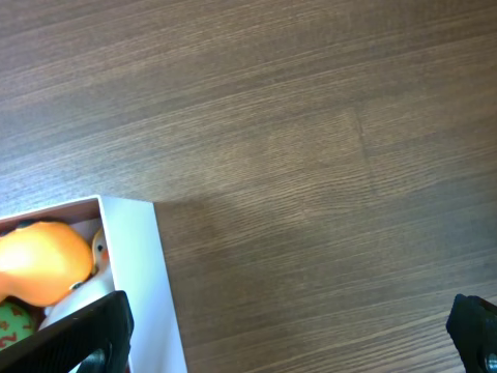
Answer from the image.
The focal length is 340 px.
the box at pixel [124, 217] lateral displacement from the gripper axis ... Left: 143 millimeters.
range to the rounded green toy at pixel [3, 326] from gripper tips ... 304 millimeters.
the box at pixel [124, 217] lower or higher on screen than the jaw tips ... Higher.
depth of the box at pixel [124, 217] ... 271 millimeters.
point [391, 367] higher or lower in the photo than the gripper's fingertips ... Lower.
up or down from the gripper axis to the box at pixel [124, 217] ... Down.
